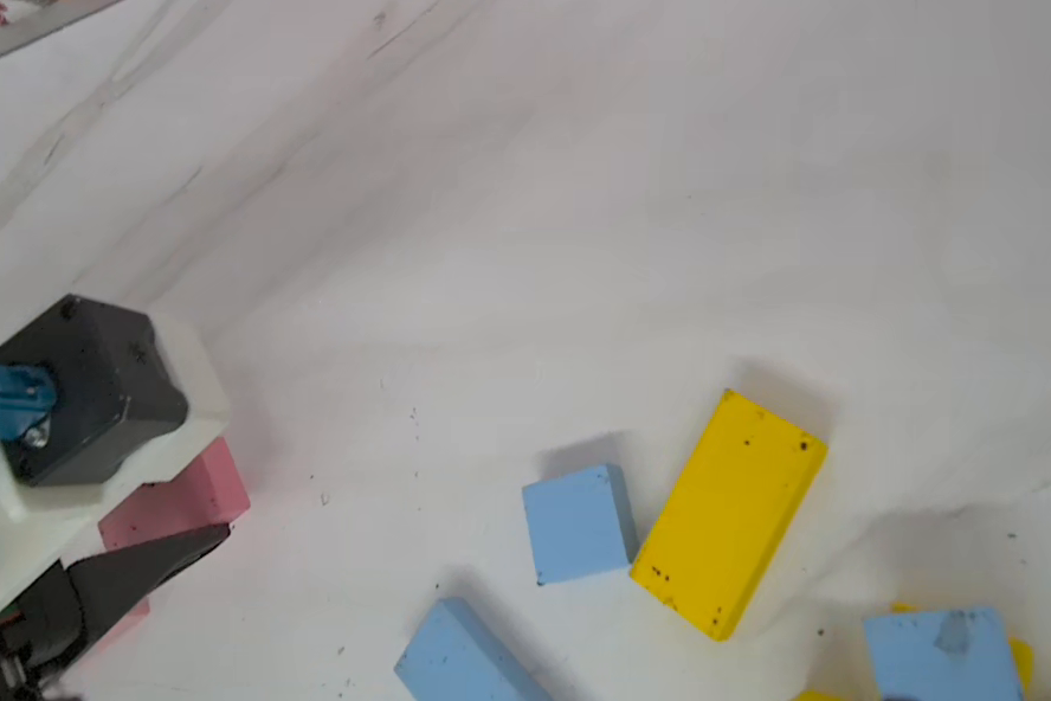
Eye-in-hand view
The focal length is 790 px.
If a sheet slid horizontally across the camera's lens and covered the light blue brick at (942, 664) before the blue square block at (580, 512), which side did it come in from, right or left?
right

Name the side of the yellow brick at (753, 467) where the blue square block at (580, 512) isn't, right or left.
right

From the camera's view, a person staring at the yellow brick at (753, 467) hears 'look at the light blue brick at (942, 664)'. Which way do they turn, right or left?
right

